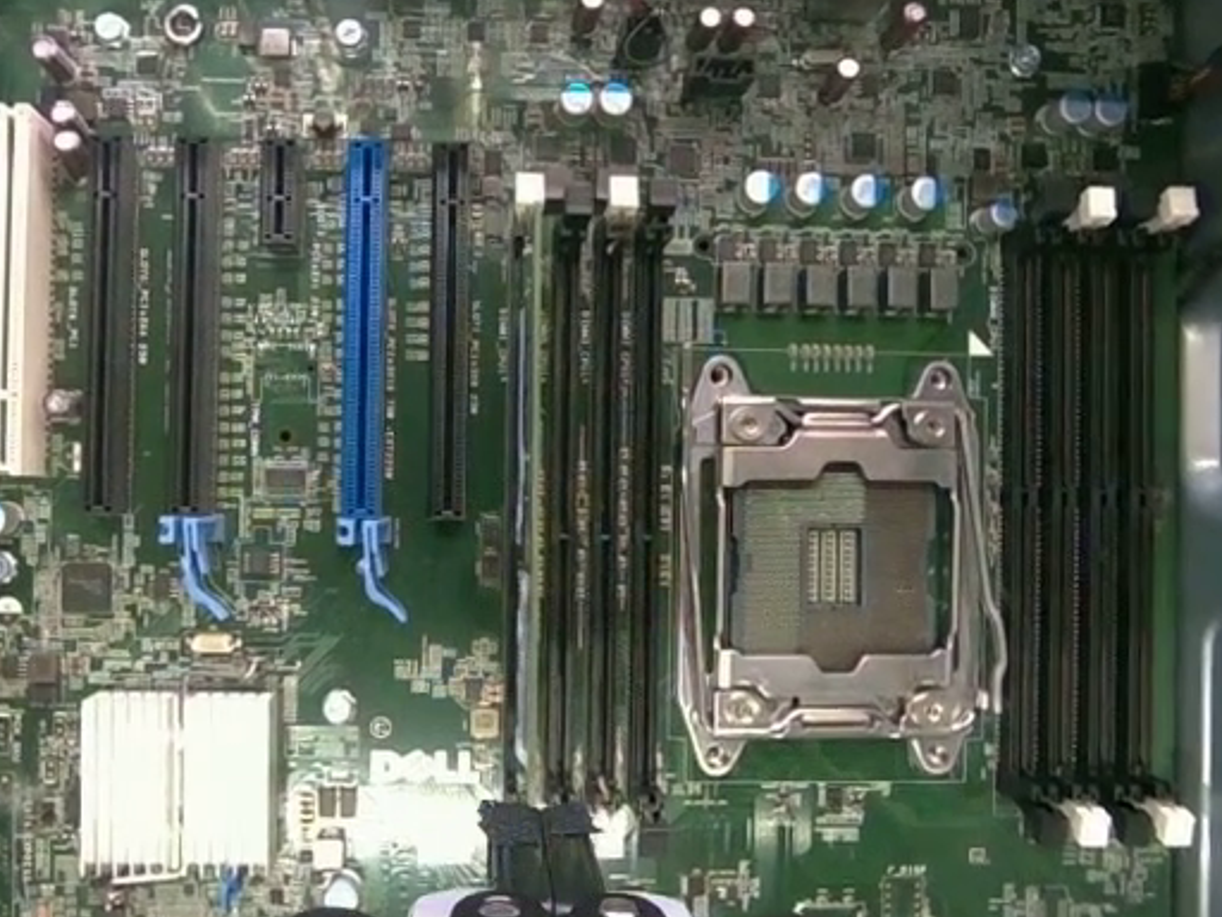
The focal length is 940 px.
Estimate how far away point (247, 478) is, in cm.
23.1
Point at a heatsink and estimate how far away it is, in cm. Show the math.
Position in the image: (177, 772)
Edges: (82, 785), (275, 785)
Apparent span = 275 - 82 = 193 px
Physical span ≈ 4.5 cm
Depth = focal length × physical span / apparent span = 940 × 4.5 / 193 = 21.9 cm
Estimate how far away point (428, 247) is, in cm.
23.4
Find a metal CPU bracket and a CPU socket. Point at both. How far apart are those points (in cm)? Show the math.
Metal CPU bracket: pixel (745, 438), depth ≈ 23.1 cm
CPU socket: pixel (836, 595), depth ≈ 23.3 cm
Offset across the image ≈ 4.5 cm
Depth offset = 23.3 - 23.1 = 0.2 cm
Total distance = √(offset across the image² + depth offset²) = √(4.5² + 0.2²) = 4.5 cm
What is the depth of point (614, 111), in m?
0.227
